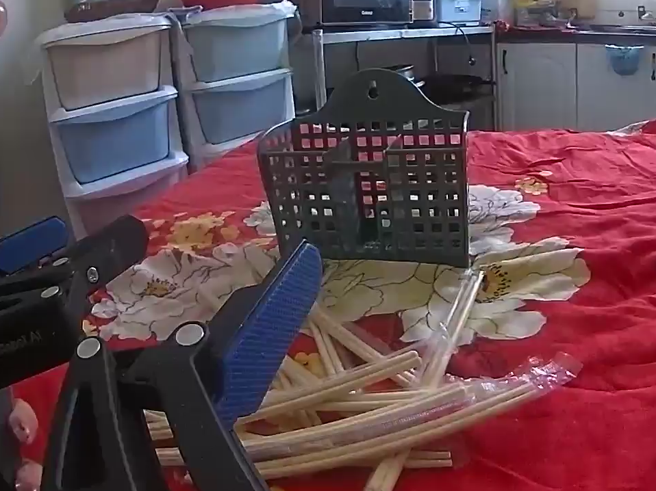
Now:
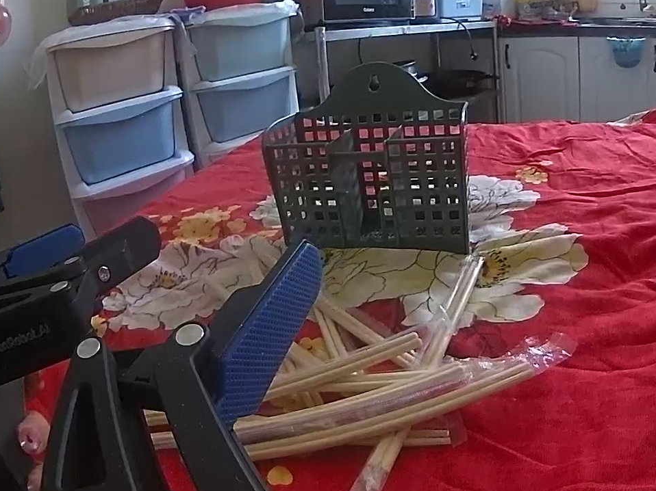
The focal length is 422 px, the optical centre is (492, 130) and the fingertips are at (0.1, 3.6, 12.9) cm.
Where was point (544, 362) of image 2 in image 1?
[548, 383]
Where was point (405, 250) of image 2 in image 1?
[403, 263]
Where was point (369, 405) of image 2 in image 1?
[368, 426]
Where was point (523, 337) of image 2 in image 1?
[526, 356]
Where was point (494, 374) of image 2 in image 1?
[496, 395]
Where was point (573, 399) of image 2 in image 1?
[578, 421]
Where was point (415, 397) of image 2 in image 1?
[416, 418]
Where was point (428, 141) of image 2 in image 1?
[428, 151]
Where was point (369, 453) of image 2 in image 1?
[369, 475]
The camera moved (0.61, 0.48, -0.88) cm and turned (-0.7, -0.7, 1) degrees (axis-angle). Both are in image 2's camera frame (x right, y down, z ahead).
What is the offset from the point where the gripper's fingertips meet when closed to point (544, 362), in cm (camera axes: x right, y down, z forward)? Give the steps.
Same point in image 1: (548, 383)
Lens distortion: too large to triangulate
Estimated depth ≈ 19.6 cm
Right of the camera ≈ 2.7 cm
Down from the camera ≈ 12.2 cm
From the fingertips = (right, down, depth) − fingertips = (2.7, 12.2, 19.6) − (0.1, 3.6, 12.9) = (2.6, 8.6, 6.7) cm
Between the fingers? no
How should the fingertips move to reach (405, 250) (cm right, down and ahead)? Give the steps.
Same point in image 1: (403, 263)
Lens distortion: small
Without the rotation = (403, 263) rotated by (0.7, 0.7, -1) degrees = (411, 259)
Disparity in y = 259 − 250 = 9 px, too small to triangulate
Estimated depth ≈ 32.8 cm
Right of the camera ≈ -7.1 cm
Down from the camera ≈ 9.8 cm
From the fingertips = (right, down, depth) − fingertips = (-7.1, 9.8, 32.8) − (0.1, 3.6, 12.9) = (-7.2, 6.2, 19.9) cm
Between the fingers? no
